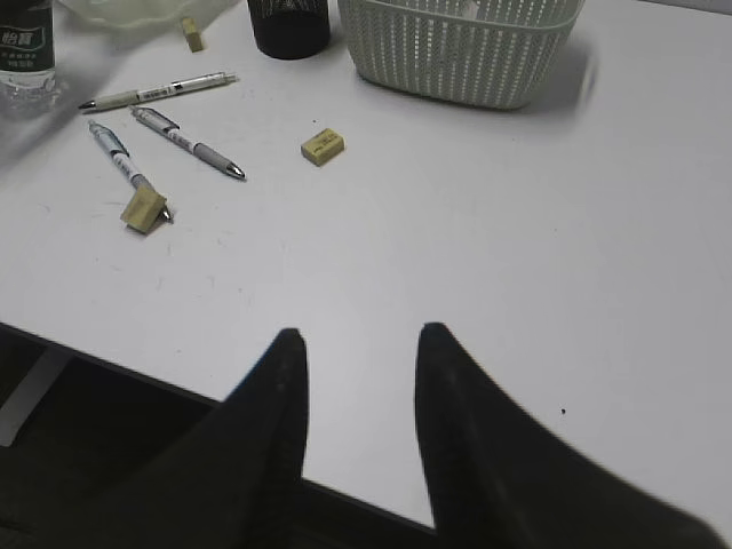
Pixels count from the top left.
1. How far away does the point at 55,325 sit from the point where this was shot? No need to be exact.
It's 38 centimeters away.
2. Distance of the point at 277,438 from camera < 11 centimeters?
yes
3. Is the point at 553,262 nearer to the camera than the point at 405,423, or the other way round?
The nearer one is the point at 405,423.
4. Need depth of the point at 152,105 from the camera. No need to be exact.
It's roughly 52 centimeters from the lens.
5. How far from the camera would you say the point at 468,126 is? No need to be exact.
49 centimeters.
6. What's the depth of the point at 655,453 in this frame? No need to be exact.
Depth: 32 centimeters.
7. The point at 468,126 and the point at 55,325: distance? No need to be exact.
Roughly 36 centimeters in a straight line.
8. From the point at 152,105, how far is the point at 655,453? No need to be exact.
Around 48 centimeters, point to point.
